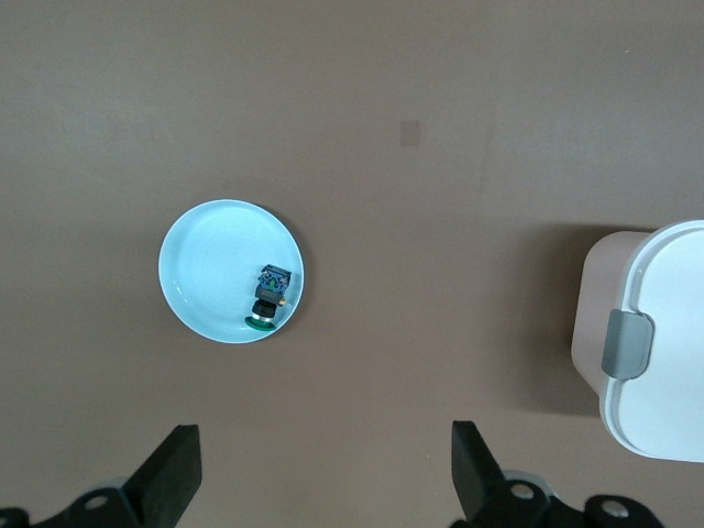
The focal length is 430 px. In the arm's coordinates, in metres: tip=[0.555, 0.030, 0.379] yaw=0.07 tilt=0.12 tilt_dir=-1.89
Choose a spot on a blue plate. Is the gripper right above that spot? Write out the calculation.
Blue plate: pixel (202, 274)
Where the gripper would land: (361, 257)
Offset right in the picture: about -0.204 m
Offset up in the picture: about -0.019 m
Picture right, in the arm's axes = (cos(yaw), sin(yaw)) = (cos(0.07), sin(0.07)) = (0.998, 0.070)
Picture up, in the arm's axes = (-sin(yaw), cos(yaw)) = (-0.070, 0.998)
Move = offset right * picture right + offset up * picture up = -0.204 * (0.998, 0.070) + (-0.019) * (-0.070, 0.998) = (-0.202, -0.033) m
Goal = tip + move = (0.555, 0.030) + (-0.202, -0.033) = (0.353, -0.003) m
Length of the move = sqrt((-0.202)^2 + (-0.033)^2) = 0.205 m
Lined up (within 0.02 m)? 0.205 >= 0.02, so no
